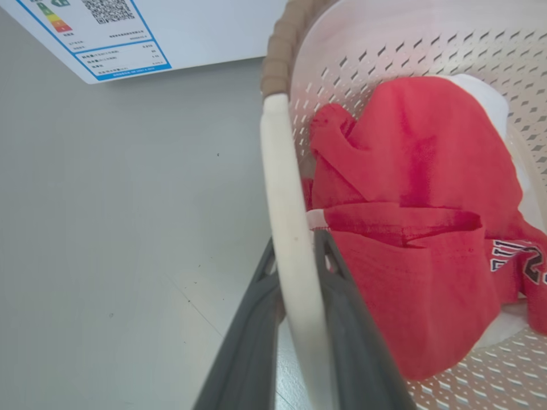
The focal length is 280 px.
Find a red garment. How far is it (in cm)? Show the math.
Pixel: (417, 158)
Opposite edges: (372, 97), (481, 334)
Apparent size = sqrt((481 - 372)**2 + (334 - 97)**2) = 261 px
True size ~ 17.3 cm
Depth = focal length * true size / apparent size = 280 * 17.3 / 261 = 18.6 cm
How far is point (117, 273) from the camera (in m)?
0.24
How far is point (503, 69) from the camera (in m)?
0.21
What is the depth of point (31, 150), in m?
0.26
